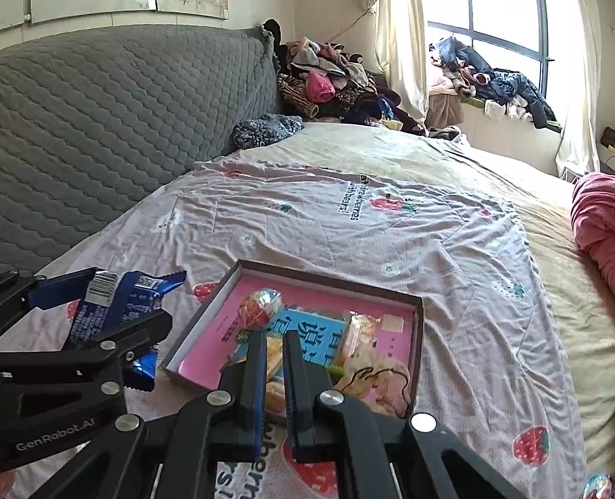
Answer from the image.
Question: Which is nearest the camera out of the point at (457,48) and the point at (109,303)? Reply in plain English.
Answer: Going with the point at (109,303).

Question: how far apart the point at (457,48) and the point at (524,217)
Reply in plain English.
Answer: About 2428 millimeters, straight-line.

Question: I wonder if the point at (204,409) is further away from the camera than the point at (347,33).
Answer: No.

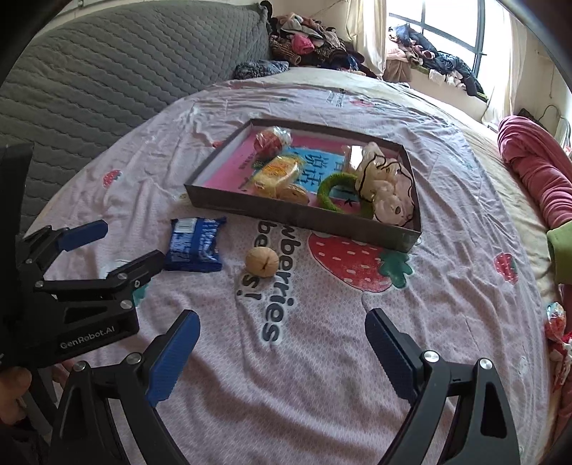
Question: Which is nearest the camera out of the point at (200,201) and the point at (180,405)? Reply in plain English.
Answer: Going with the point at (180,405).

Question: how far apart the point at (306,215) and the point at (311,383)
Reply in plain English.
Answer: About 172 millimeters, straight-line.

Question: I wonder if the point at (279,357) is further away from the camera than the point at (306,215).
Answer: No.

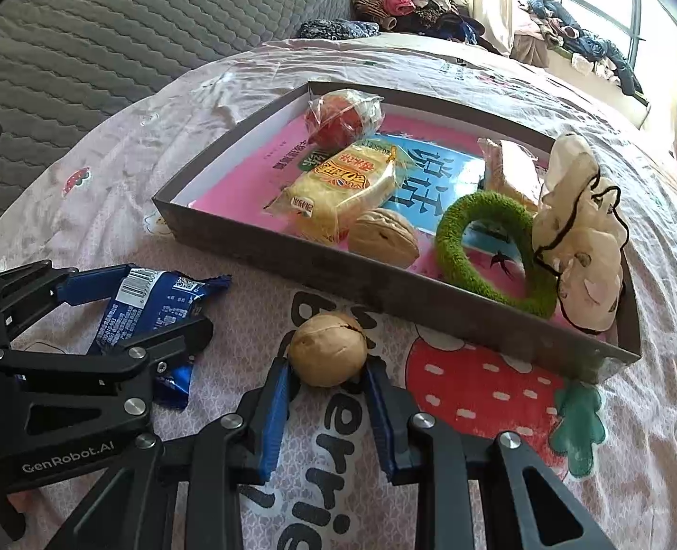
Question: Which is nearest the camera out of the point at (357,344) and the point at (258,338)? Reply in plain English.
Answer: Going with the point at (357,344).

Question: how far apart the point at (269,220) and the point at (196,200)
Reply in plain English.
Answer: About 65 millimeters, straight-line.

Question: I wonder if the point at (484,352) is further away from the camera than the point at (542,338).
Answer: Yes.

